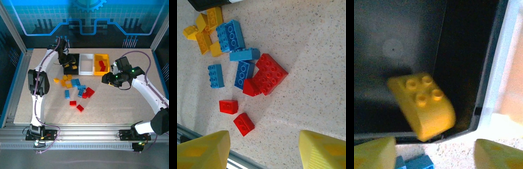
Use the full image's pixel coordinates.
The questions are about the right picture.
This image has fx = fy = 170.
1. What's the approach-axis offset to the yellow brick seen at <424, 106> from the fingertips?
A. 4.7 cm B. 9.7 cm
A
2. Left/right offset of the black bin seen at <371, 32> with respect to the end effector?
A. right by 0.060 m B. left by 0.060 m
B
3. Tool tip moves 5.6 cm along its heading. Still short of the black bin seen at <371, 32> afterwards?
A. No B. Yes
B
